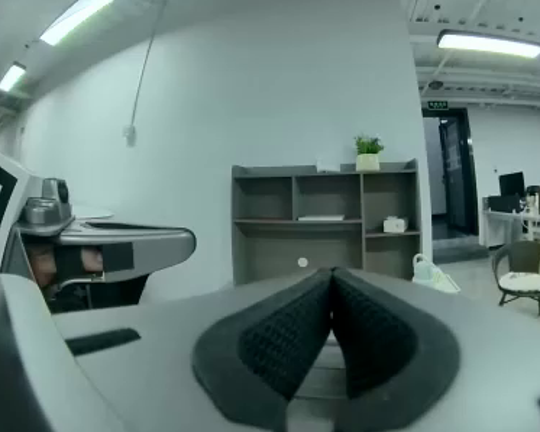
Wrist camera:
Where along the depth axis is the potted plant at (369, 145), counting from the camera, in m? 0.818 m
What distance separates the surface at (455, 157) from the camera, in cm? 284.6 cm
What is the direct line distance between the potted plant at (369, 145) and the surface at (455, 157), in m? 3.518 m
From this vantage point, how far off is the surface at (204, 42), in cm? 123.1 cm
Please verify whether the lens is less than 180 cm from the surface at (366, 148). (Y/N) Y
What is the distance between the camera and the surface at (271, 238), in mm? 1147 mm
